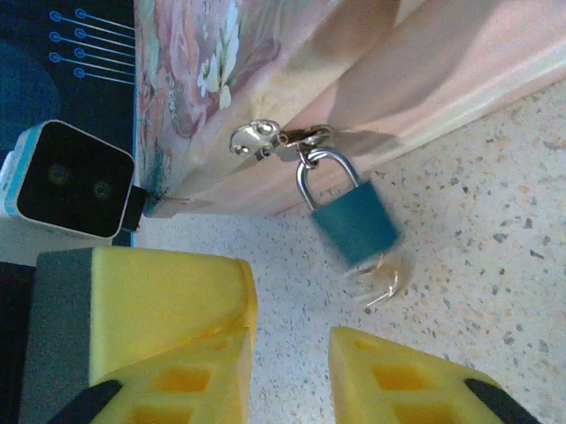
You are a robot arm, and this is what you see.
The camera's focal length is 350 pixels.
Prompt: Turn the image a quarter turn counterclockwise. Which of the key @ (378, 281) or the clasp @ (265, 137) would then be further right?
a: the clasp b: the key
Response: b

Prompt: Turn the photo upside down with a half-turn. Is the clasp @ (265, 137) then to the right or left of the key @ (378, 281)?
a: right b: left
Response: a

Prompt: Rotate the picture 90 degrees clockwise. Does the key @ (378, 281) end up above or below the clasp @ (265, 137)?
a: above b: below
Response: b

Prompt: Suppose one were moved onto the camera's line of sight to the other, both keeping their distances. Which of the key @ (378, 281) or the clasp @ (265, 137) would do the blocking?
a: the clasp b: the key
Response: a

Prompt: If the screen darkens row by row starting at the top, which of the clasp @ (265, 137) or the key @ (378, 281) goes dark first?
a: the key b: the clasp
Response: b

